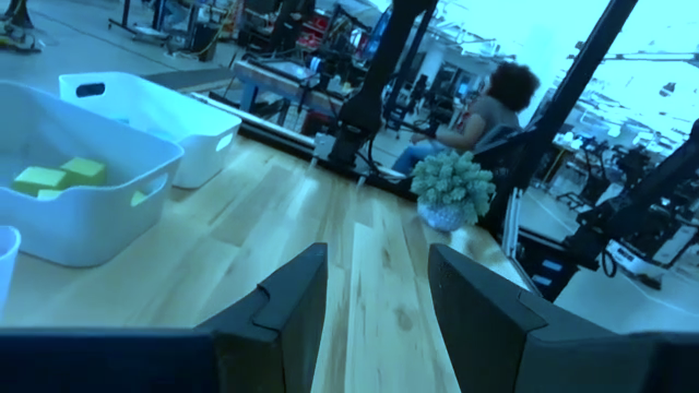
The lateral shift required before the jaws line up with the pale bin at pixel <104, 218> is 8.1 inches left.
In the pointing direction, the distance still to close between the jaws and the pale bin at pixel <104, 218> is 6.2 inches.
